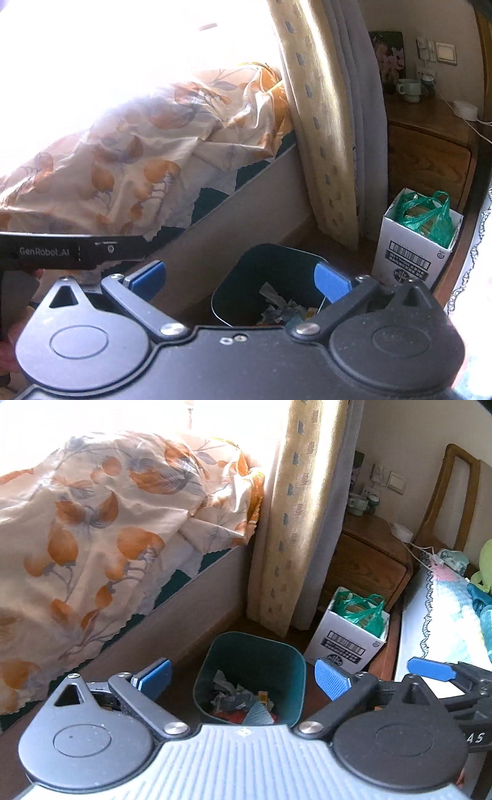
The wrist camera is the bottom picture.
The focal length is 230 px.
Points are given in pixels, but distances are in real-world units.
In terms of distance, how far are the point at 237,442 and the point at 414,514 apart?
777mm

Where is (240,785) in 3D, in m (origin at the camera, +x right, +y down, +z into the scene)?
(-0.001, 0.039, 0.037)

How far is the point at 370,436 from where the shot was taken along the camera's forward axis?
64.5 cm

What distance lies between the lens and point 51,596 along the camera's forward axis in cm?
22.9

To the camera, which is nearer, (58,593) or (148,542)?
(58,593)

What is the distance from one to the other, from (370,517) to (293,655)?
2.256 feet

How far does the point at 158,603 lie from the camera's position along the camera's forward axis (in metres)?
0.459

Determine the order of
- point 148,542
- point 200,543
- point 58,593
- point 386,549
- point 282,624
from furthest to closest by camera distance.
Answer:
point 282,624 → point 386,549 → point 200,543 → point 148,542 → point 58,593

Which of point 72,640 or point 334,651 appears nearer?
point 72,640

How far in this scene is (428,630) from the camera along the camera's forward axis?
1.235ft

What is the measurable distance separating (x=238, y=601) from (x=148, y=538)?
54.5cm

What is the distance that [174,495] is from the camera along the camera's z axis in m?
0.367

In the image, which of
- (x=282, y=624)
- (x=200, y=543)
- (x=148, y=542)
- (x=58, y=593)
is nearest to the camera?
(x=58, y=593)

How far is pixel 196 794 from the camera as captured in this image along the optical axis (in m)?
0.034

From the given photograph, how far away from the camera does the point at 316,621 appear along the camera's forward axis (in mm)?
907

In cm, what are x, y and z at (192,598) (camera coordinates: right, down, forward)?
(-13.9, -1.1, 60.7)

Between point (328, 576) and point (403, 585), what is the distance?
27.0 cm

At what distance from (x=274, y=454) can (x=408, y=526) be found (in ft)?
2.329

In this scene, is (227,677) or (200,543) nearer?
(200,543)

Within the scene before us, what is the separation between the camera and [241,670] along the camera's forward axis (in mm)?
633

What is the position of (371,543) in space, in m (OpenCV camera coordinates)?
(0.399, -0.184, 0.616)

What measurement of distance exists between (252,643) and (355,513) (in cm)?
63.8

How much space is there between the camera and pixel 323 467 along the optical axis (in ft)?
1.450
